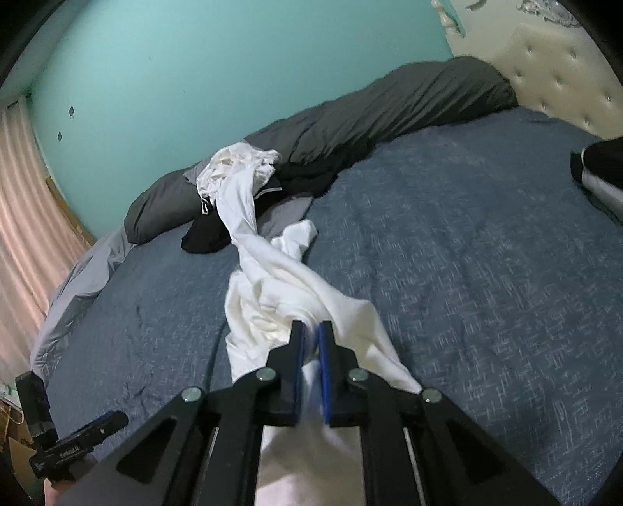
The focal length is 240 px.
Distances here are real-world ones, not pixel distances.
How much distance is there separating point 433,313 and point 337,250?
6.58 inches

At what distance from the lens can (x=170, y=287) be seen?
1.609ft

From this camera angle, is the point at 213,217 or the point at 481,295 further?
the point at 213,217

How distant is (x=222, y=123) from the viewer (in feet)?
2.895

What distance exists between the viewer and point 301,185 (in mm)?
526

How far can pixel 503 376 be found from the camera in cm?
12.2

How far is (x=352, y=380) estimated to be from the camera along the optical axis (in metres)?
0.074

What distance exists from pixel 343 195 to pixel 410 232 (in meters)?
0.199

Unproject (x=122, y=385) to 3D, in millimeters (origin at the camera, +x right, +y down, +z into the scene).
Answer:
(-341, 216, 292)

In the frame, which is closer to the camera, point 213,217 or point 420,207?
point 420,207

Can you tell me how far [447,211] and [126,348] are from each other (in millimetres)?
635

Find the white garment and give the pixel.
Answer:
(273,284)

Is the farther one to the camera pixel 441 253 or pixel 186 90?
pixel 186 90

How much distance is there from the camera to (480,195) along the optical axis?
276 millimetres

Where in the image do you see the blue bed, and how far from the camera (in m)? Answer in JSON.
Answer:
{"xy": [467, 273], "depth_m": 0.205}

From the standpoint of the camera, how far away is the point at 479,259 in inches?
8.20

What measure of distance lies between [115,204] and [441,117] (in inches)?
68.97

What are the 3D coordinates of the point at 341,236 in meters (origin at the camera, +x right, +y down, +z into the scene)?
(0.045, -0.044, 0.348)

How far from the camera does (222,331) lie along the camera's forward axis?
0.982 feet
